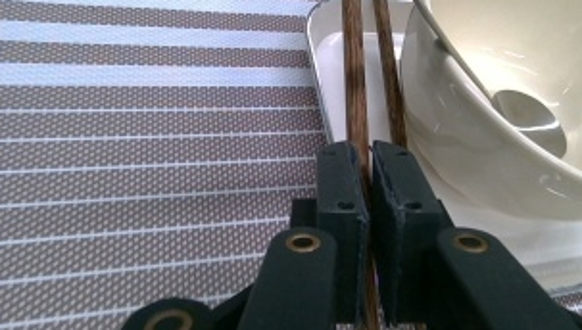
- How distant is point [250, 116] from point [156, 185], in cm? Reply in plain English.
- Best guess: 4.8 centimetres.
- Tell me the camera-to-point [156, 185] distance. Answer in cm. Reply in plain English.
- Around 15.8 centimetres.
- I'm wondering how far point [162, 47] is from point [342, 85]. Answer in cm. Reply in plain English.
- About 8.3 centimetres.
